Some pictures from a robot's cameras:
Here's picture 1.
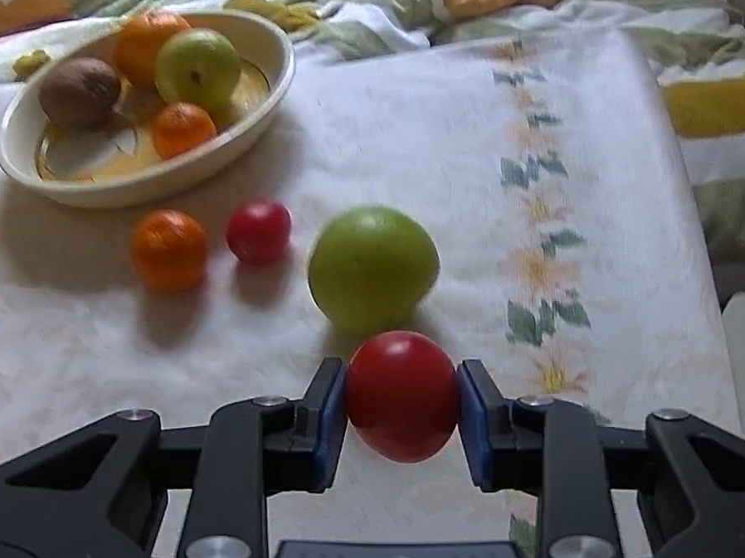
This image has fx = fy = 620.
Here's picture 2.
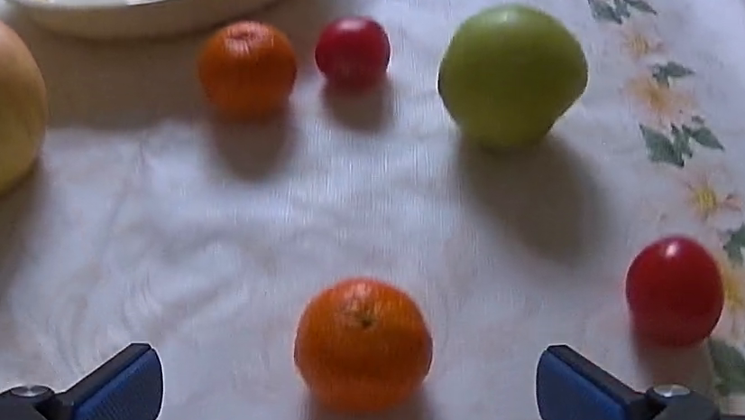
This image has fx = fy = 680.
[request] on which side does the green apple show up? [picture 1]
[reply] left
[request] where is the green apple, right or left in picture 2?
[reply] right
